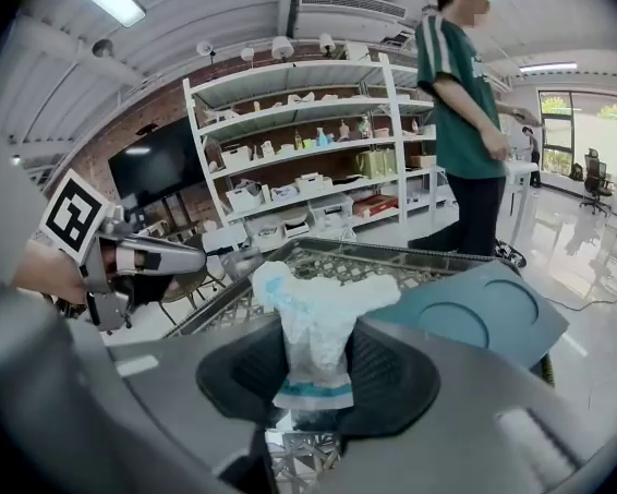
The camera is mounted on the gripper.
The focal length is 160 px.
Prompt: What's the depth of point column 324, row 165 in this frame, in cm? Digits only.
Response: 197.0

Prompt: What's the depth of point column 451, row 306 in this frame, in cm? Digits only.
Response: 15.1

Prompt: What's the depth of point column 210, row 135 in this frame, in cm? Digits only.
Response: 127.4

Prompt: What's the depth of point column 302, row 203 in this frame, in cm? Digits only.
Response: 210.2

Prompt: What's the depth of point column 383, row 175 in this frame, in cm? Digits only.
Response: 158.5

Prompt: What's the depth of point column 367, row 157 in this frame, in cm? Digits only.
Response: 148.4

